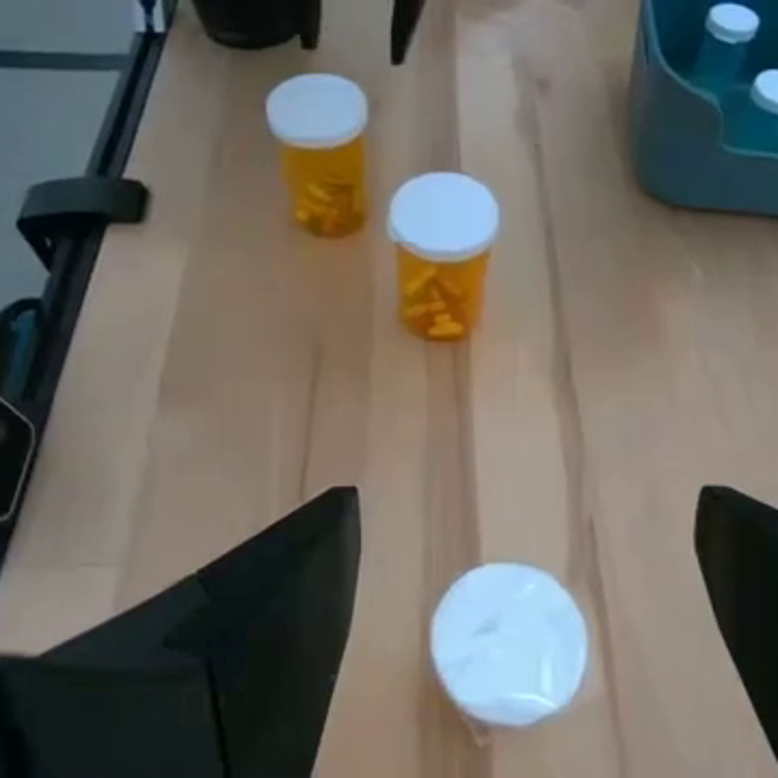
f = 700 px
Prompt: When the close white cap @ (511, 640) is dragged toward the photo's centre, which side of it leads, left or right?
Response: left

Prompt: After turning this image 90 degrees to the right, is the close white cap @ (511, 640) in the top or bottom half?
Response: bottom

